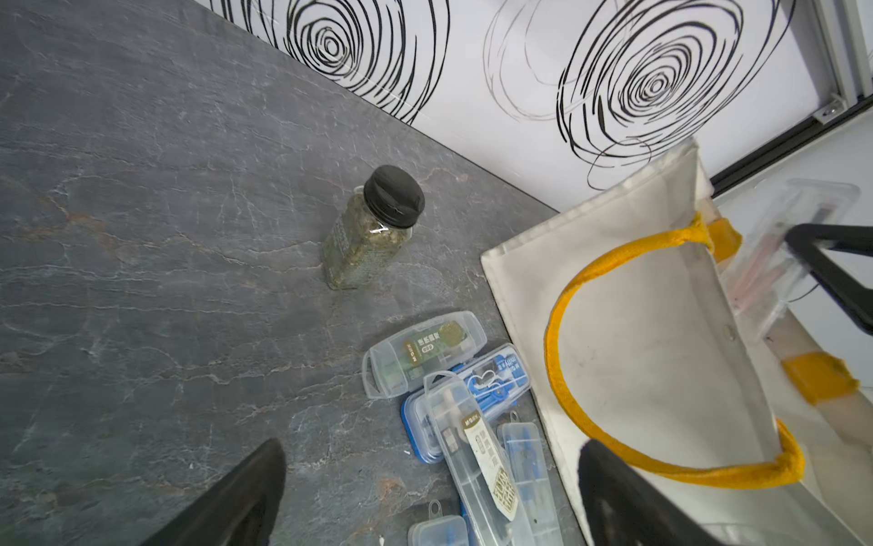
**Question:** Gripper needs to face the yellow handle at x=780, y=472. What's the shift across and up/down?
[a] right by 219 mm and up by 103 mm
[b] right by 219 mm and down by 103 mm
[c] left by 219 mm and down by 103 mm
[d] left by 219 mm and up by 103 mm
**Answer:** b

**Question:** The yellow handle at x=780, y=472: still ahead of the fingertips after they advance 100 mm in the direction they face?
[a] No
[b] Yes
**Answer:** a

